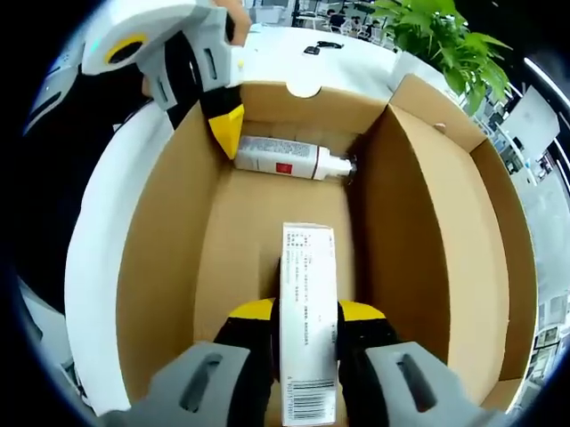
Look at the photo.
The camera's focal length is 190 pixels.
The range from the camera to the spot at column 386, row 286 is 0.12 meters.
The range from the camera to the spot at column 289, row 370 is 0.07 meters.
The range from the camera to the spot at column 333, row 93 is 0.13 meters.
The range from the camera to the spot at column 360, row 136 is 0.17 meters.
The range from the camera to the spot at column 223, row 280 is 0.14 meters.
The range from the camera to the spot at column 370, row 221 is 0.16 meters.
